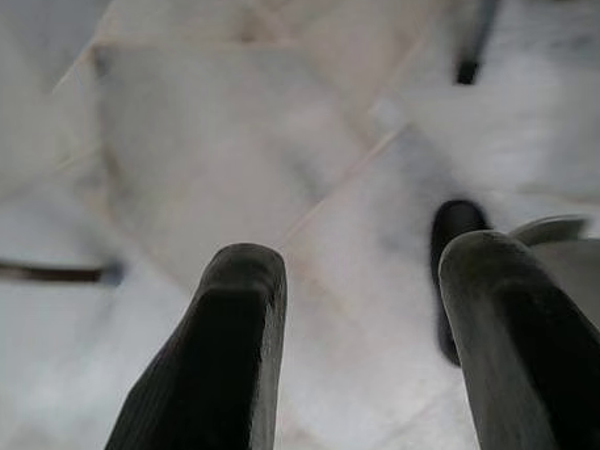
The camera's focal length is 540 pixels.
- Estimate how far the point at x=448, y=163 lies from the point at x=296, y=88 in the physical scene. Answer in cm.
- It comes to 19.2 cm.
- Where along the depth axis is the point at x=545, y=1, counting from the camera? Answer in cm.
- Around 54.5 cm.
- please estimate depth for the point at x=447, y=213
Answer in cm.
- Around 59.6 cm.
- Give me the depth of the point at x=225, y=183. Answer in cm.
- It's roughly 63.8 cm from the lens.
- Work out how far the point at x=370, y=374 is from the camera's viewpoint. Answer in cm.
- I'd estimate 64.3 cm.
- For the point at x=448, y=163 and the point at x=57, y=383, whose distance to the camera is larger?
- Looks like the point at x=57, y=383.
